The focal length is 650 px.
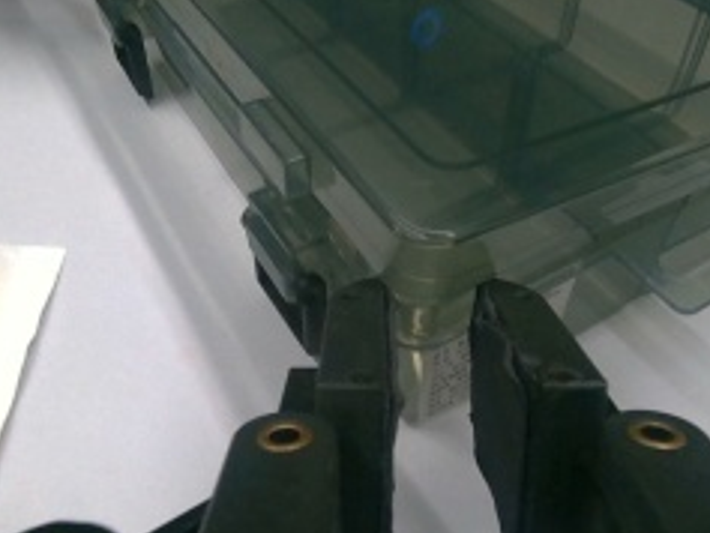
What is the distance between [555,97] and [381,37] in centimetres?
6.6

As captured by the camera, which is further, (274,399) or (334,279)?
(274,399)

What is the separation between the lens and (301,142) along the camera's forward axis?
10.5cm

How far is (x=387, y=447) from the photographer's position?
0.073m

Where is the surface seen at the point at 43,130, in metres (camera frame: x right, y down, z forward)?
(-0.097, -0.043, 0.208)

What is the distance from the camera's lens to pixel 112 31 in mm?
202

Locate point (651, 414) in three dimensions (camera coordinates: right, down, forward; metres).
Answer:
(0.032, 0.016, 0.069)

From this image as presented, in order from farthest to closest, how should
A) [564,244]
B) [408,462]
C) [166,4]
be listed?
[166,4]
[408,462]
[564,244]

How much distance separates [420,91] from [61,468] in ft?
0.487

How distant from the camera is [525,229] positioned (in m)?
0.089

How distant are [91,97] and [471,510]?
179 mm

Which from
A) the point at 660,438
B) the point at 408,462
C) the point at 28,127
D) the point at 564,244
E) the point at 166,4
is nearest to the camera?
the point at 660,438

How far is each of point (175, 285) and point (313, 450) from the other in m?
0.107

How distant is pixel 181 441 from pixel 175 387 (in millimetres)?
13

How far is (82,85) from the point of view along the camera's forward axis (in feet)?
0.735

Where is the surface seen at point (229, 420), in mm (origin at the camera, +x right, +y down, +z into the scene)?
(-26, 32, 137)

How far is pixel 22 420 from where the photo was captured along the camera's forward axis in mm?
138

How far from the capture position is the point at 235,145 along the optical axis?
0.519 feet

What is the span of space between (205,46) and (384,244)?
0.259ft

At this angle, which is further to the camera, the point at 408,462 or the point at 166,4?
the point at 166,4

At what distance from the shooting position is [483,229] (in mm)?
85

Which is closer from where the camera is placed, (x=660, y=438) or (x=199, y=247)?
(x=660, y=438)

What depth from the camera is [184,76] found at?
0.184 meters
